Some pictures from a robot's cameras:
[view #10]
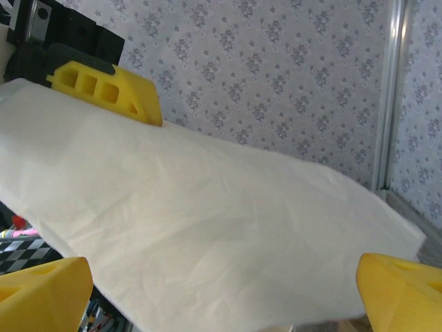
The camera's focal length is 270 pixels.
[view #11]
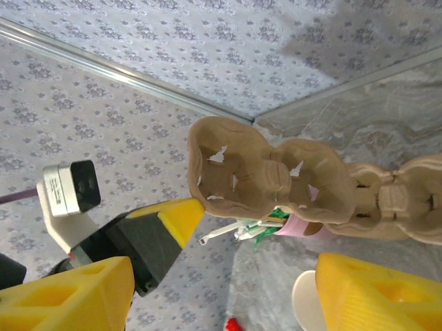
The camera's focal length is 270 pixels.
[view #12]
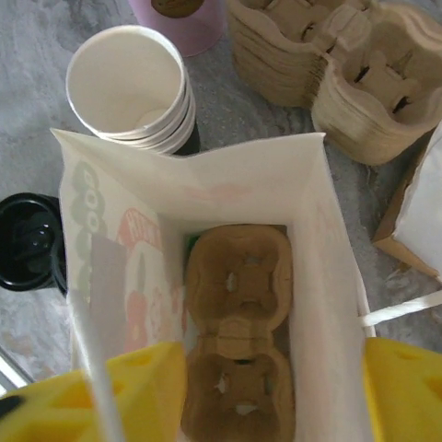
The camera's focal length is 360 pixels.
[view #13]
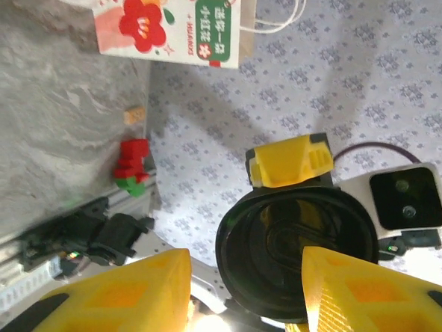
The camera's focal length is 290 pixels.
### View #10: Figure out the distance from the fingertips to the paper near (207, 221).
47 mm.

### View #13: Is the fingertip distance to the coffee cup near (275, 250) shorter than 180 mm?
Yes.

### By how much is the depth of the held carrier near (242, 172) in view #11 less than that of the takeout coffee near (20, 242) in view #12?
63 mm.

